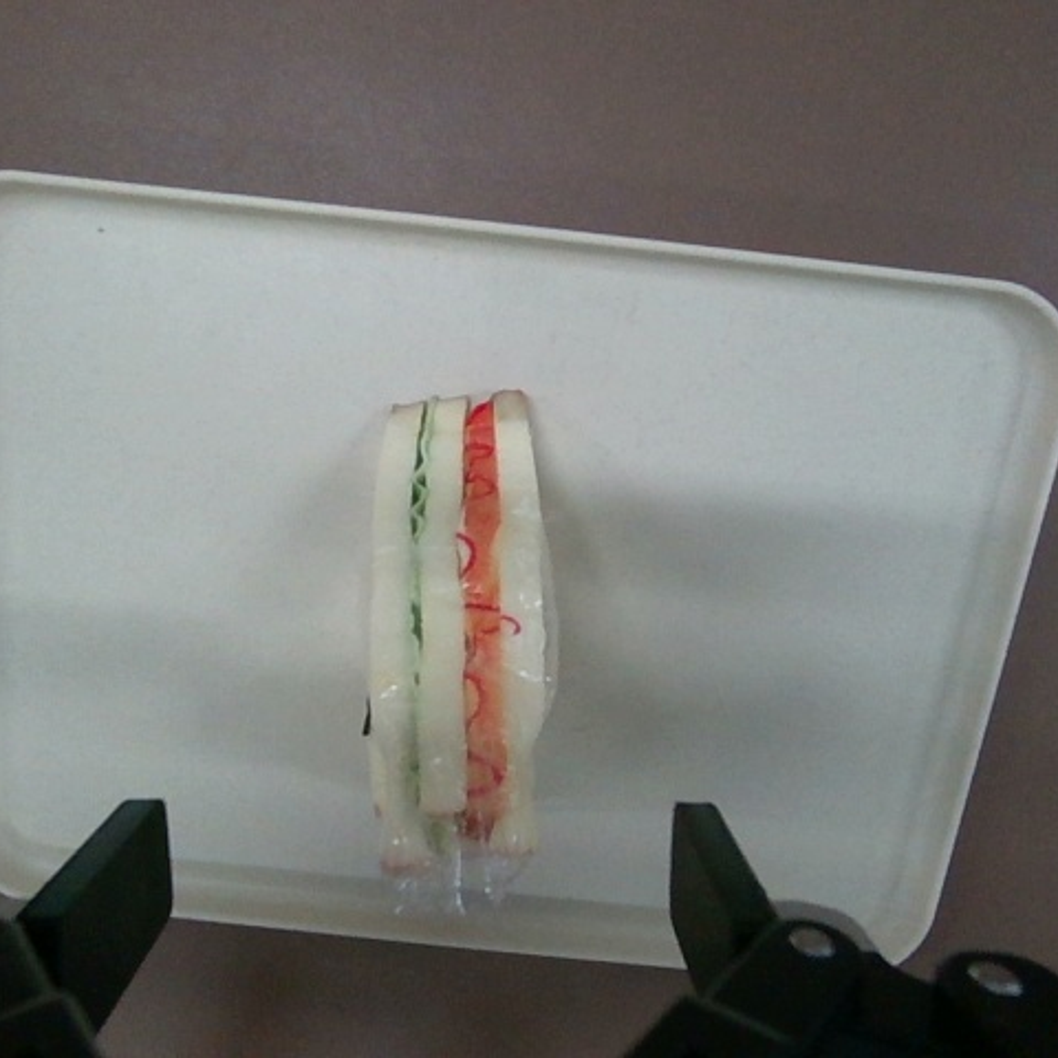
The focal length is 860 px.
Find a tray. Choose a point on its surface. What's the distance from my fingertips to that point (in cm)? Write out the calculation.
Where the fingertips would meet: at (427, 814), depth: about 16.3 cm
Tray: at (111, 441), depth: about 29.7 cm
Forward = object depth - fingertip depth = 29.7 - 16.3 = 13.4 cm
Right of the fingertips: about -12.0 cm
Down from the fingertips: about -8.7 cm
Straight-line distance = sqrt(forward^2 + right^2 + down^2) = sqrt(13.4^2 + (-12.0)^2 + (-8.7)^2) = 20.0 cm
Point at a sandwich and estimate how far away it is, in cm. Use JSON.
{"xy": [459, 640], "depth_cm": 24.0}
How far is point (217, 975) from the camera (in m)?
0.35
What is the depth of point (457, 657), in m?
0.24
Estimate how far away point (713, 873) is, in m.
0.12
